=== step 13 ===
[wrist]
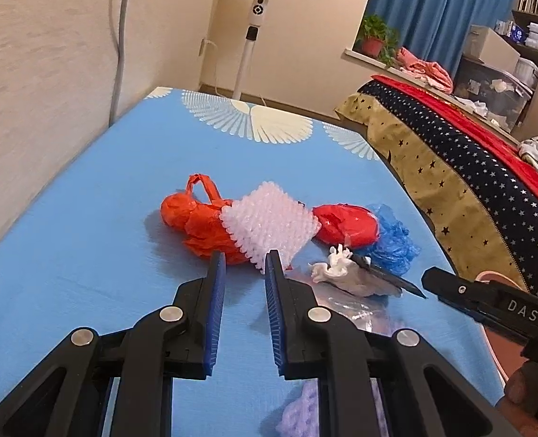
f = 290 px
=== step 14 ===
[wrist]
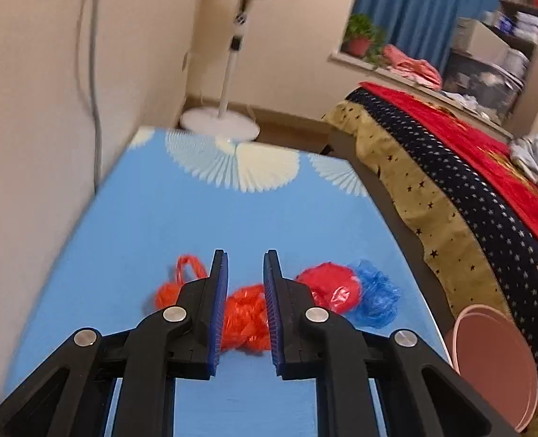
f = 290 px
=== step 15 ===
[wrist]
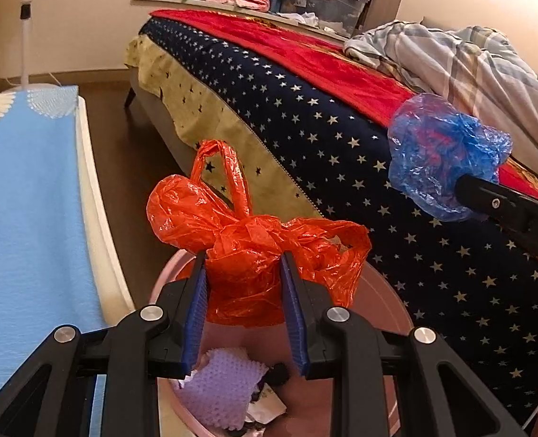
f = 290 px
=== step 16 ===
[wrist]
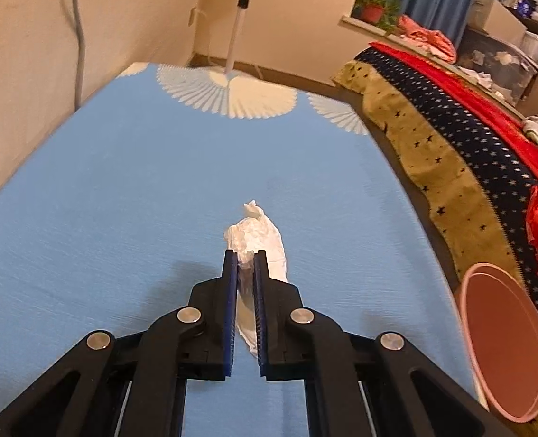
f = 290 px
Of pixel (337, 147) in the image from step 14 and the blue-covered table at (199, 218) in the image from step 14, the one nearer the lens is the blue-covered table at (199, 218) in the image from step 14.
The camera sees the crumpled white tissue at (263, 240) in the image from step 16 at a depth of 14.4 cm.
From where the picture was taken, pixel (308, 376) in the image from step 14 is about 7.2 cm away.
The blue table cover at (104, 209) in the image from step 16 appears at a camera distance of 23.3 cm.
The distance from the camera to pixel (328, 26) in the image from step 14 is 130.4 cm.
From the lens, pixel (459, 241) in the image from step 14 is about 54.8 cm away.
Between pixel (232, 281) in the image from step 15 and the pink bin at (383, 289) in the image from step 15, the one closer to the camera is pixel (232, 281) in the image from step 15.
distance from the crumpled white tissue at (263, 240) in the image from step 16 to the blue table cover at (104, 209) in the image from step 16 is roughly 17.0 cm
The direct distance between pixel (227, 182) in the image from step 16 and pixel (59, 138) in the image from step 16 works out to 20.5 cm.
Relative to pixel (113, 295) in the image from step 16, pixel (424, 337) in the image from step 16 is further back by 4.5 cm.
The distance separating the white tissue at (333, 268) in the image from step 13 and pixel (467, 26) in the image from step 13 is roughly 286.6 cm.
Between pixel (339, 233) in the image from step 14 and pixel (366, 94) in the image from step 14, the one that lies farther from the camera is pixel (366, 94) in the image from step 14.
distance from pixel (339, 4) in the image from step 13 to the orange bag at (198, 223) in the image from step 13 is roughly 160.1 cm
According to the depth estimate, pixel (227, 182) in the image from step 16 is 30.9 cm from the camera.
